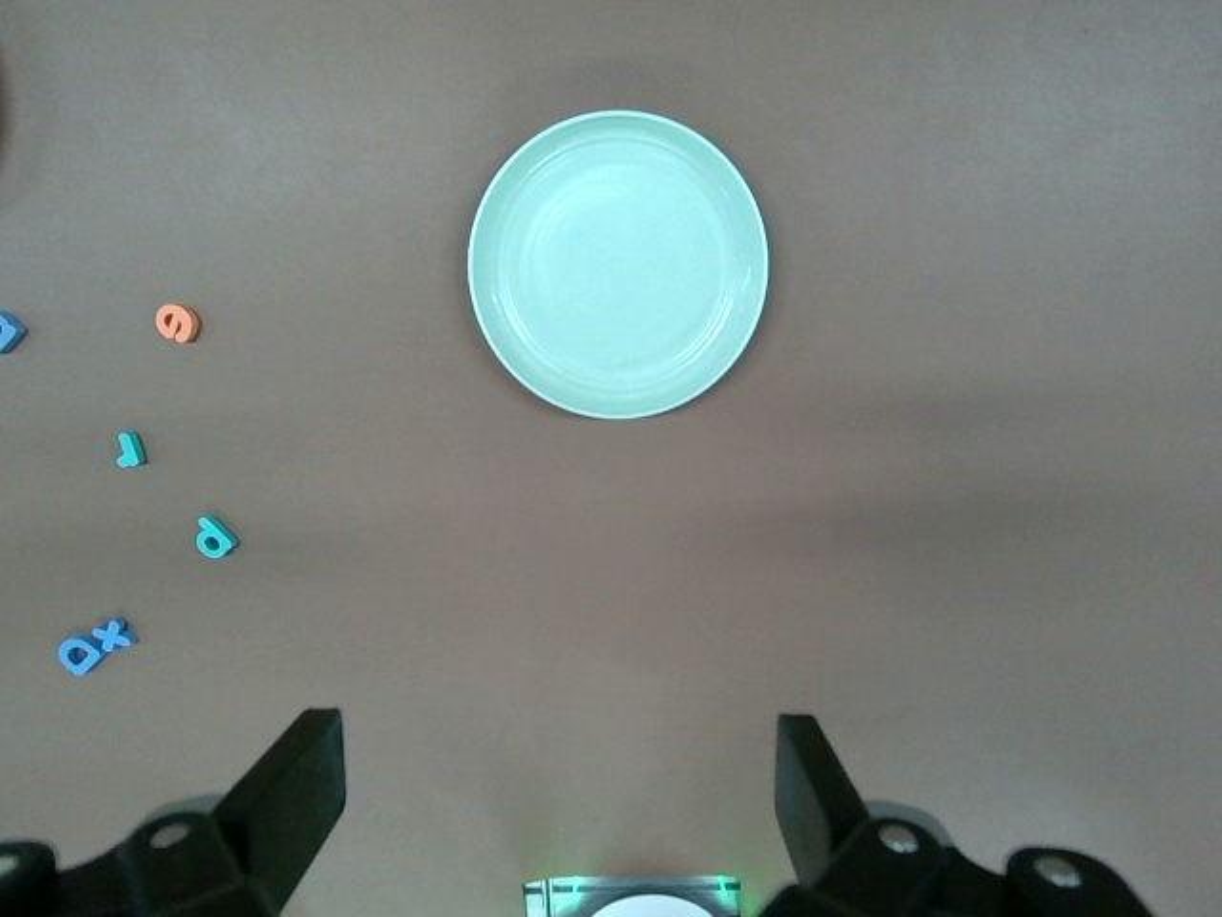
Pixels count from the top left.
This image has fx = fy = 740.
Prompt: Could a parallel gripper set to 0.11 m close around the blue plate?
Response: no

